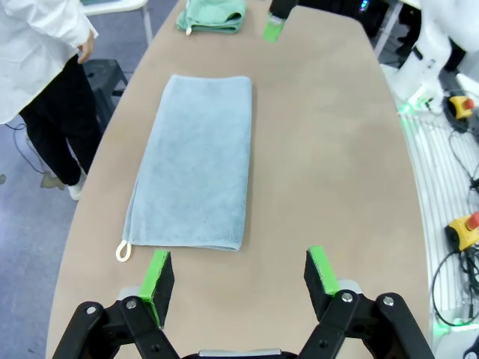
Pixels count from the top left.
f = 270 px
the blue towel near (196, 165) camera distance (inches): 17.0
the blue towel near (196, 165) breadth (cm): 18.0
